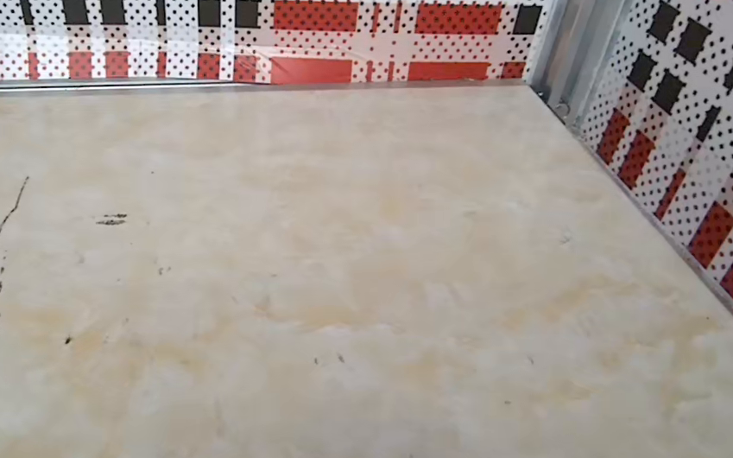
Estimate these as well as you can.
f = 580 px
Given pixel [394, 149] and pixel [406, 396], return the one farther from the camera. pixel [394, 149]
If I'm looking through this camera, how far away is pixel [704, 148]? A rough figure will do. roughly 42 centimeters
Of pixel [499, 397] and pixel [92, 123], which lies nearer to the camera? pixel [499, 397]
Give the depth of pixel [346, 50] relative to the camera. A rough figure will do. roughly 49 centimeters
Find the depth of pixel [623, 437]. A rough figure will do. roughly 27 centimeters
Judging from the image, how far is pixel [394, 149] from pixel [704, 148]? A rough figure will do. roughly 19 centimeters
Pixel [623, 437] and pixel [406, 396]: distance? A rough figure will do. roughly 9 centimeters
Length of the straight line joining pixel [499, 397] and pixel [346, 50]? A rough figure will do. roughly 31 centimeters
